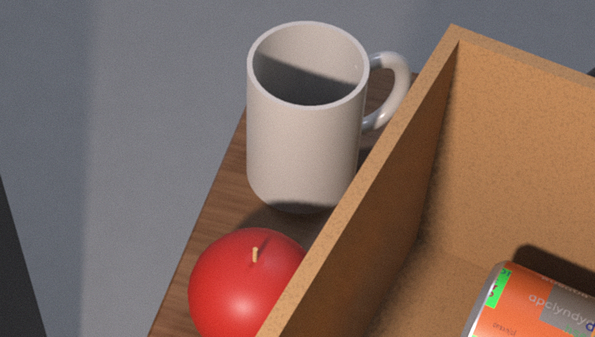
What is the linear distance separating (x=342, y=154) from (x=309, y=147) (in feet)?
0.084

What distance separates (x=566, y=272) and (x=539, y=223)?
0.039 meters

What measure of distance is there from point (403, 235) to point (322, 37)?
4.95 inches

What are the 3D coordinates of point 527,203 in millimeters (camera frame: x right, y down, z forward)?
(122, 18, 577)

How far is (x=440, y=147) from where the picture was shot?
57.9 cm

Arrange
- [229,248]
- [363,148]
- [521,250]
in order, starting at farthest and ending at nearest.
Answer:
[363,148], [521,250], [229,248]

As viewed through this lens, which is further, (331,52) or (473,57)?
(331,52)

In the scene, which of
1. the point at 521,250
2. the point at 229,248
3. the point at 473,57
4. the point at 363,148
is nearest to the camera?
the point at 473,57

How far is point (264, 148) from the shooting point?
0.624m

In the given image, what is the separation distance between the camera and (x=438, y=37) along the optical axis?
1.962 meters

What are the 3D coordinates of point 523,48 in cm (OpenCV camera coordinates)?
(40.8, -21.7, 195.4)

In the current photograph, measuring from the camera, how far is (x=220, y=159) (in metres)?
1.768

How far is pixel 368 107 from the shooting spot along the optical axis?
2.343ft

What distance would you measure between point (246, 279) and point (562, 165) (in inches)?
6.66

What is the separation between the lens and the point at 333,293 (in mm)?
479

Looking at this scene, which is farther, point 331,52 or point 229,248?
point 331,52

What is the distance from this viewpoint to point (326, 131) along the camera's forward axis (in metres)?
0.601

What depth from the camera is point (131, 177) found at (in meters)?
1.738

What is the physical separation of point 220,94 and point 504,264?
133.3 centimetres

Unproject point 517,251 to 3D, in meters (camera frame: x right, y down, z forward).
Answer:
(0.124, 0.047, 0.610)

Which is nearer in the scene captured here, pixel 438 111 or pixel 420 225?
pixel 438 111

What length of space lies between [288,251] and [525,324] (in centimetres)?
12.6

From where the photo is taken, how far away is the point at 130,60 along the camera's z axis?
1898 mm
